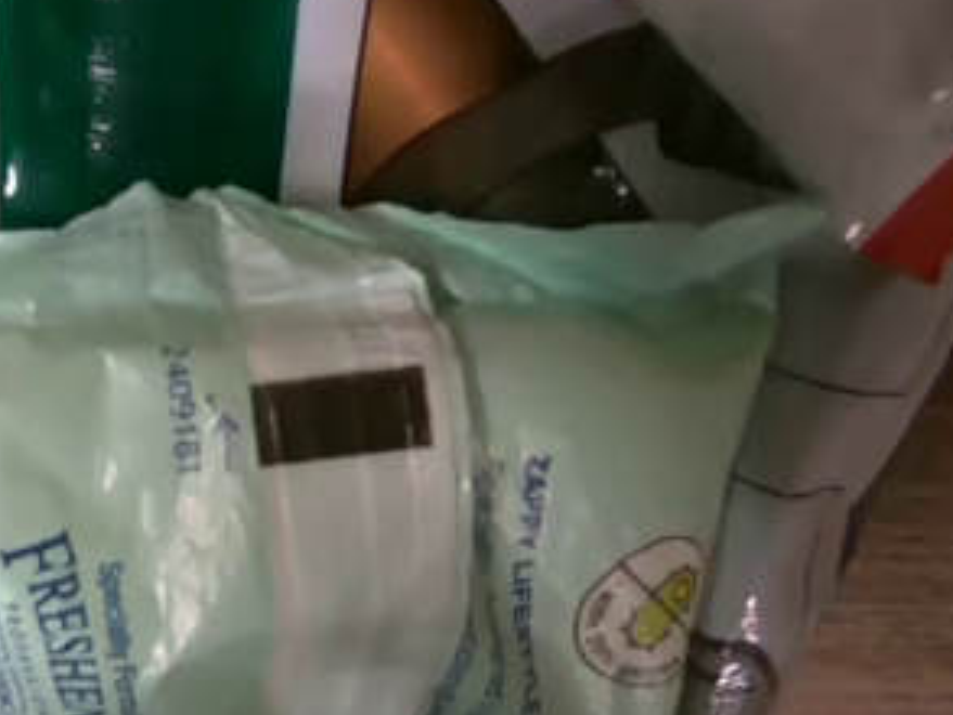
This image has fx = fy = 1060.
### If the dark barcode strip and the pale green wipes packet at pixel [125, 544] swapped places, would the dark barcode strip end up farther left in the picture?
yes

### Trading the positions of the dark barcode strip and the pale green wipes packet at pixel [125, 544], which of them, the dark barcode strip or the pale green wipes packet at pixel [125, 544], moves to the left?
the dark barcode strip

